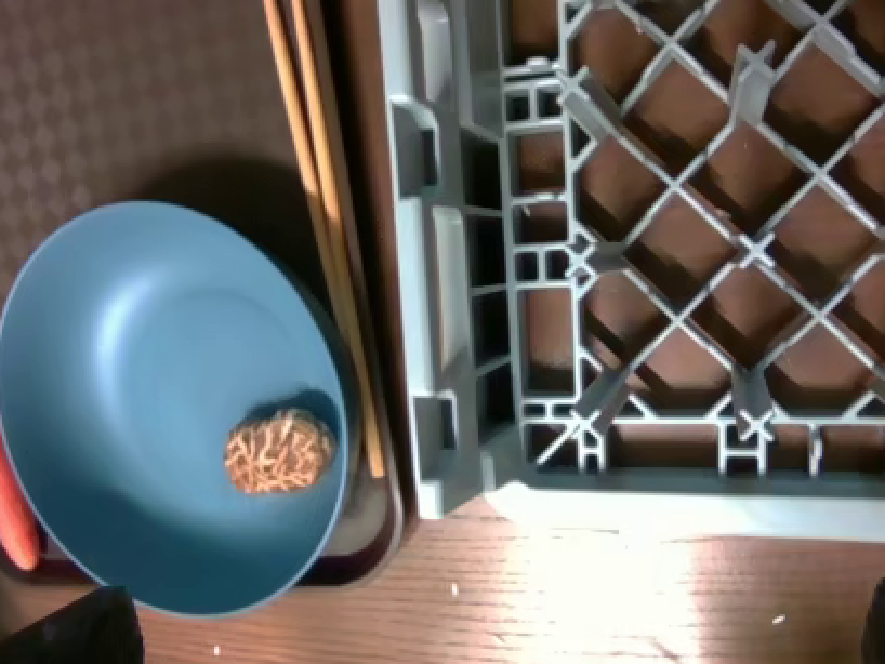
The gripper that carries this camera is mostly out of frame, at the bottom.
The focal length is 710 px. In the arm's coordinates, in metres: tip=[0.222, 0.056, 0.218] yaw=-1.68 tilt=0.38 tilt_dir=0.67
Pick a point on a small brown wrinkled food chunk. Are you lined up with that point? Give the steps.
Small brown wrinkled food chunk: pixel (280, 450)
Where the gripper would land: (647, 386)
Error right in the picture ~ -0.172 m
Error up in the picture ~ -0.036 m
Picture right, in the arm's axes = (cos(yaw), sin(yaw)) = (cos(-1.68), sin(-1.68)) = (-0.109, -0.994)
Picture up, in the arm's axes = (-sin(yaw), cos(yaw)) = (0.994, -0.109)
Move = error right * picture right + error up * picture up = -0.172 * (-0.109, -0.994) + (-0.036) * (0.994, -0.109) = (-0.017, 0.175) m
Goal = tip + move = (0.222, 0.056) + (-0.017, 0.175) = (0.205, 0.231) m
Length of the move = sqrt((-0.017)**2 + 0.175**2) = 0.176 m
Lined up (within 0.02 m)? 0.176 >= 0.02, so no
